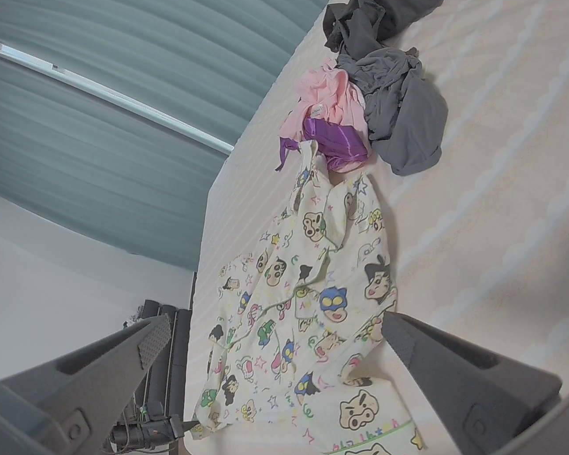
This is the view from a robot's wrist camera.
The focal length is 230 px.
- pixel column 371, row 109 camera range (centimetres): 28.9
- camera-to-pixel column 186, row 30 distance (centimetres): 106.4
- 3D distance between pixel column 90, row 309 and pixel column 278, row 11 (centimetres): 301.5
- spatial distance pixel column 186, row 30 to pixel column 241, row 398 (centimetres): 180.7
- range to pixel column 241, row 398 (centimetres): 36.7
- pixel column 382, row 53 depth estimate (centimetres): 29.2
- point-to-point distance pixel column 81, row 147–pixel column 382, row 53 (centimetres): 214.2
